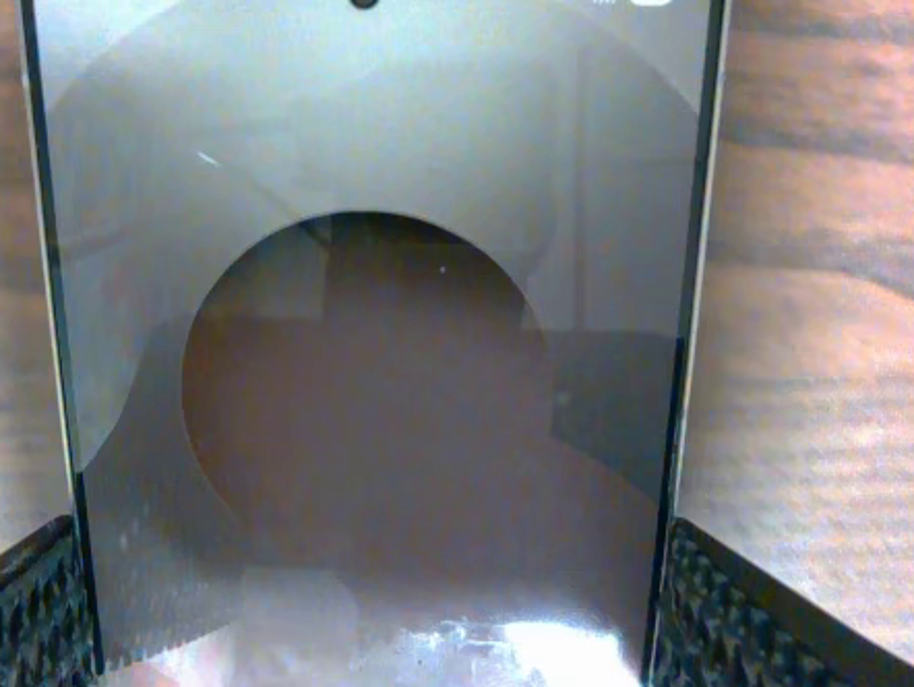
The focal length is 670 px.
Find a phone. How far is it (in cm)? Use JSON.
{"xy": [375, 139], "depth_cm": 7.9}
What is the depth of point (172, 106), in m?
0.077
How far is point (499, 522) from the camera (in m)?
0.091
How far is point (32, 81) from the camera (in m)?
0.078
